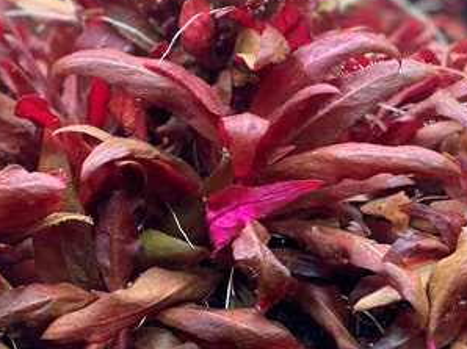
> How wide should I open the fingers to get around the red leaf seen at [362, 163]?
0.7 cm
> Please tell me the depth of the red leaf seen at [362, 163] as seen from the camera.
29.1 cm
